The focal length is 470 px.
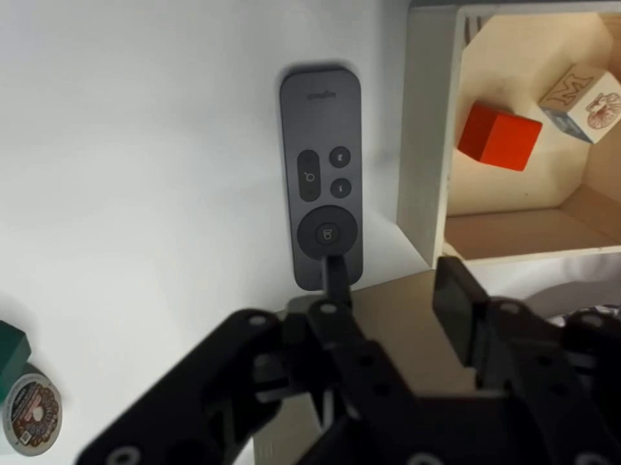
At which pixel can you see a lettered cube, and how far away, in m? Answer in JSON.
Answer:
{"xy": [588, 103], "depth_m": 0.261}

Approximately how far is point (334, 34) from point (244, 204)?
0.109m

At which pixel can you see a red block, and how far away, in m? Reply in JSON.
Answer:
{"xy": [501, 137], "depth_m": 0.262}

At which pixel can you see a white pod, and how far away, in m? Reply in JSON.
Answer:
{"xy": [33, 413], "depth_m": 0.297}

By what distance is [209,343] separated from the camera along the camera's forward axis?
0.359 ft

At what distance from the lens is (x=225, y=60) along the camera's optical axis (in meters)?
0.253

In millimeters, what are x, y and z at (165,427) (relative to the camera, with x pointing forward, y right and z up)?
(84, -26, -35)

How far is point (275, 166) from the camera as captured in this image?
0.924ft

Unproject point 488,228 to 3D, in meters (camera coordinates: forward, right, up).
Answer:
(0.296, 0.110, 0.002)

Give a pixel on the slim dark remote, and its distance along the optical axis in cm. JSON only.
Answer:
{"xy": [321, 129], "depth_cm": 26.9}

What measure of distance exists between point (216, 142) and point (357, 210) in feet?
0.308

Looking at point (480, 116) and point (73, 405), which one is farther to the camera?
point (73, 405)

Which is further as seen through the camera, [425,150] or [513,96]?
[513,96]

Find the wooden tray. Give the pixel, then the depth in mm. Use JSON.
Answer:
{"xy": [427, 129], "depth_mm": 248}

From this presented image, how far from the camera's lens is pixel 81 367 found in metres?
0.319

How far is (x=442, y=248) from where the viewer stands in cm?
26.1

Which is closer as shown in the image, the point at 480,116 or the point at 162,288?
the point at 480,116

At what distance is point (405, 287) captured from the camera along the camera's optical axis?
12.45 inches

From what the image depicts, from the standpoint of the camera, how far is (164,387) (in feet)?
0.310

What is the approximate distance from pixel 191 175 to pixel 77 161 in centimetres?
6.2

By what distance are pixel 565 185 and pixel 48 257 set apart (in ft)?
1.080

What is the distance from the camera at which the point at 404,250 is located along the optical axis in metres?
0.320
